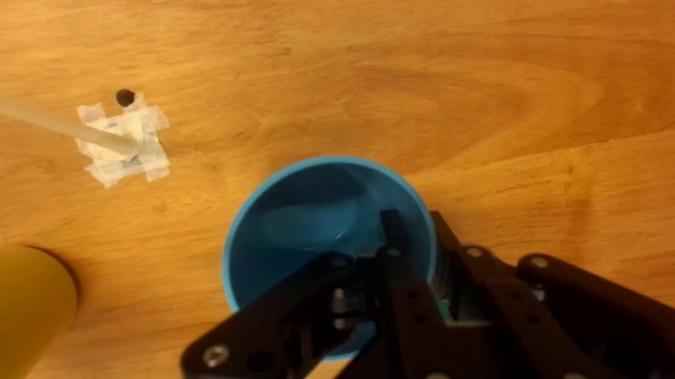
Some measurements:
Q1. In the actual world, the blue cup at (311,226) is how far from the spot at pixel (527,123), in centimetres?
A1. roughly 13.6 cm

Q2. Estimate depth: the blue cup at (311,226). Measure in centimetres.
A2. Around 20.8 cm.

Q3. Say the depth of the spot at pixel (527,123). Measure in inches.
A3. Its depth is about 8.8 in.

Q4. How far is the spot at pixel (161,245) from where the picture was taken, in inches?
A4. I'd estimate 8.5 in.

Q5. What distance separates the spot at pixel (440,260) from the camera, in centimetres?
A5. 14.0 cm, roughly.

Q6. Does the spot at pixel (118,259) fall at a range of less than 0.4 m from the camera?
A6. Yes.

